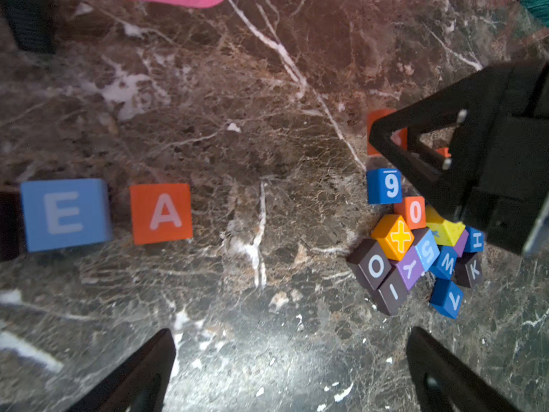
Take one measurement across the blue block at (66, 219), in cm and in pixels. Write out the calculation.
Physical size ≈ 3.0 cm
Edge pixels: (62, 180), (70, 246)
Size in pixels = √((70 − 62)² + (246 − 180)²) = 66 px
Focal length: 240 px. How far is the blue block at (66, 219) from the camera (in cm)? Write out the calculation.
Distance from the camera = focal length × physical size ÷ size in pixels = 240 × 3.0 ÷ 66 = 10.9 cm
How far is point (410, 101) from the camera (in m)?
0.26
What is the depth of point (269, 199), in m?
0.18
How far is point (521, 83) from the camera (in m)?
0.09
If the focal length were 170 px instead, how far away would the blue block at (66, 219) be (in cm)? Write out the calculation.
Distance from the camera = focal length × physical size ÷ size in pixels = 170 × 3.0 ÷ 66 = 7.7 cm
